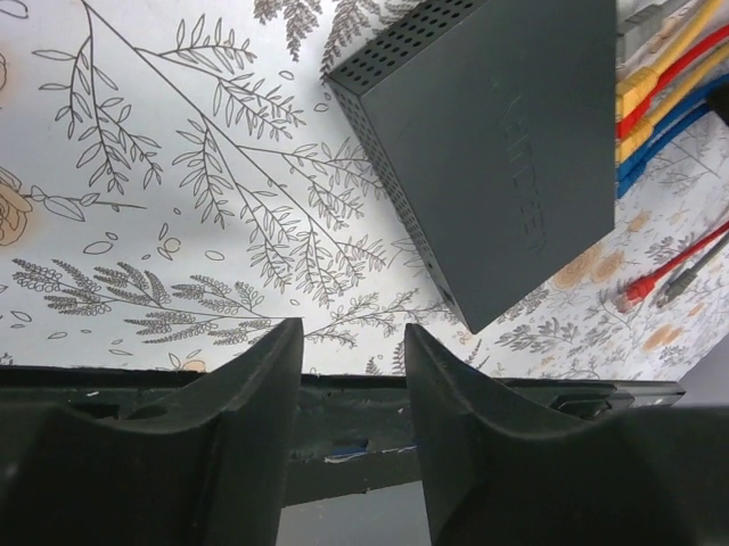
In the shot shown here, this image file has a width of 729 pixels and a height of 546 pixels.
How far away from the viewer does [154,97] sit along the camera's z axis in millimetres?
131

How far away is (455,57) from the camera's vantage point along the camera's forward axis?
0.454 feet

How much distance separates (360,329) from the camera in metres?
0.239

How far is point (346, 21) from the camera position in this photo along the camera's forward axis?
0.466 ft

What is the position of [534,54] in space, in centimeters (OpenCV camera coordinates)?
(6.1, -7.6, 15.1)

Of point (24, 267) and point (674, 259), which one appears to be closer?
point (24, 267)

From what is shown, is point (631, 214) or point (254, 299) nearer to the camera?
point (254, 299)

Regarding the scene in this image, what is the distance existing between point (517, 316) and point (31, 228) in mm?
278

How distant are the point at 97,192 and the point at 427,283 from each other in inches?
6.33

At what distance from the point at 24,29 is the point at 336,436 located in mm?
260

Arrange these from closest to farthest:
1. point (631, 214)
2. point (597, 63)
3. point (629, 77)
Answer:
point (597, 63) < point (629, 77) < point (631, 214)

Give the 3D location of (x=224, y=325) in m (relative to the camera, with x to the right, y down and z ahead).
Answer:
(-0.057, 0.021, 0.195)

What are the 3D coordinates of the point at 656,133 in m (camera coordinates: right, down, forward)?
(0.162, -0.078, 0.238)

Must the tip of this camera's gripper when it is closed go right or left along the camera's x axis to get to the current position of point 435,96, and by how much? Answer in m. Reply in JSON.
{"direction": "right", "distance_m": 0.027}

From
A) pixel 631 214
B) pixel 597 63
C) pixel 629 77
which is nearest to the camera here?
pixel 597 63

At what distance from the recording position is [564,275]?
0.304 metres

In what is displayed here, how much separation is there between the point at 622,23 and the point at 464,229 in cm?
10.5

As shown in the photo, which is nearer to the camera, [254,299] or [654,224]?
[254,299]

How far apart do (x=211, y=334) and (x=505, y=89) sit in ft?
0.498

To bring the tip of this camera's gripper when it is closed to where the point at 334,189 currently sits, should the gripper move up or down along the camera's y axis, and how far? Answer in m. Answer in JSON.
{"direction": "up", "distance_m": 0.053}

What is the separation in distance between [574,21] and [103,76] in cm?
15.1

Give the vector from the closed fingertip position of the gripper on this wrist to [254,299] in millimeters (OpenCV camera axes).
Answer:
(-42, -8, 45)

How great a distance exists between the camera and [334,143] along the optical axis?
166mm

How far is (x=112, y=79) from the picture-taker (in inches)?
4.86

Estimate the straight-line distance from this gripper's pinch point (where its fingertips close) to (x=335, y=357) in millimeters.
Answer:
99

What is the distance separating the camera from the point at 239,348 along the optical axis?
20.7 cm

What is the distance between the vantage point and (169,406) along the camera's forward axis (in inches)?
3.00
